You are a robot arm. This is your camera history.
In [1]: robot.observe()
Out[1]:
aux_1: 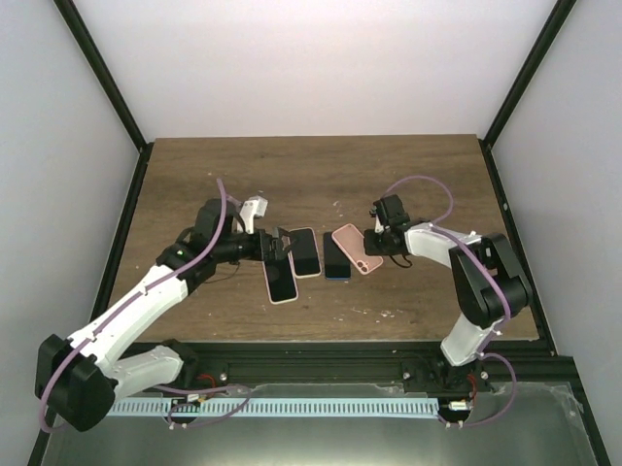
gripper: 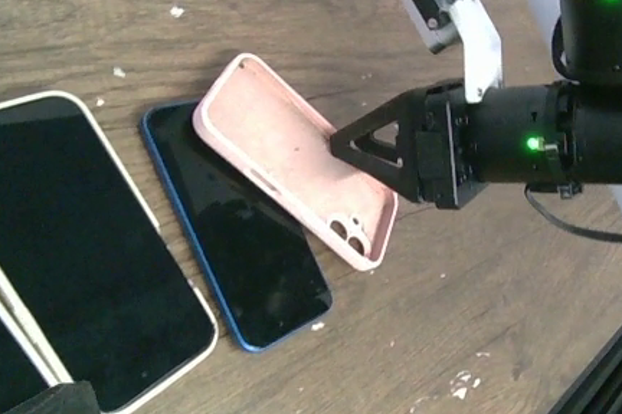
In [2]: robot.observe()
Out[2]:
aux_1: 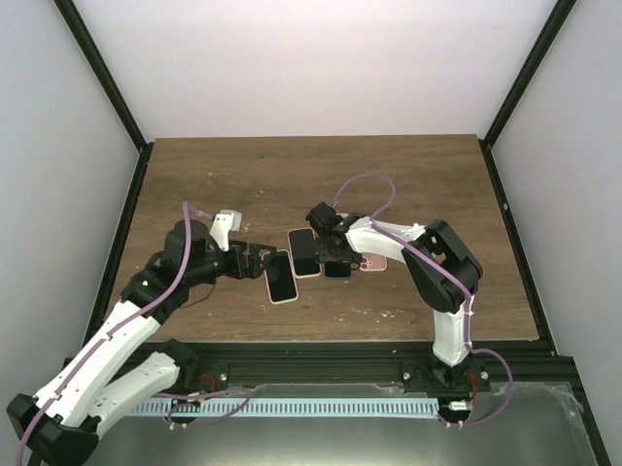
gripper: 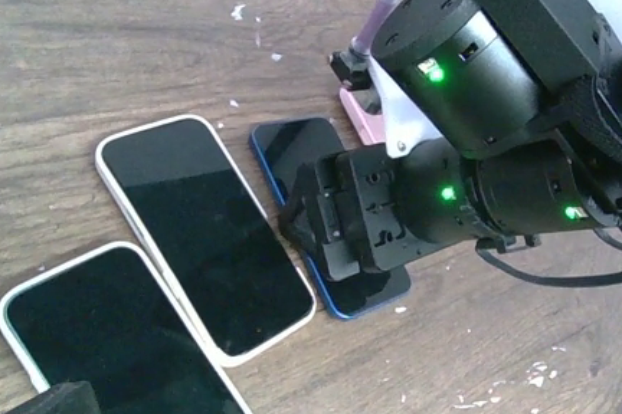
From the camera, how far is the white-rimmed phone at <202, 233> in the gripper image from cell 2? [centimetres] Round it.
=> 33
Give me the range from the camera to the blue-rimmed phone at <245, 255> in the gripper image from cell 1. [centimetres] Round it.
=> 32
